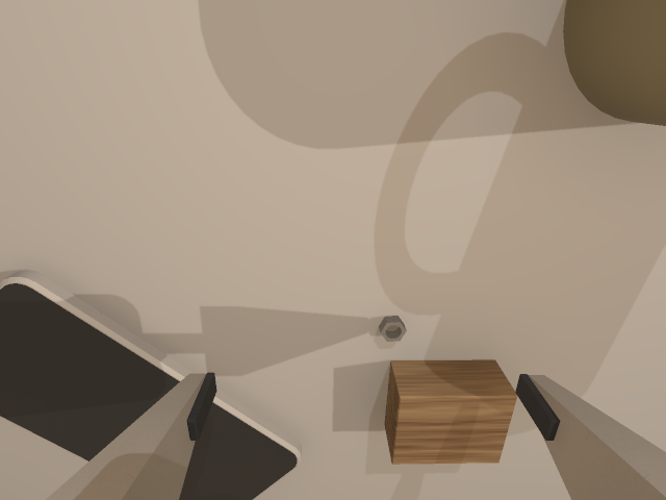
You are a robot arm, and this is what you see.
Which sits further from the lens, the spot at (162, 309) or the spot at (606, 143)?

The spot at (162, 309)

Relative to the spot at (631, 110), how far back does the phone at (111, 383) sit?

4.6 centimetres

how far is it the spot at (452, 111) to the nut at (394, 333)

9.1 centimetres

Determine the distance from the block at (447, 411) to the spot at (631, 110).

12.3 centimetres

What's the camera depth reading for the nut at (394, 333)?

16.3 centimetres

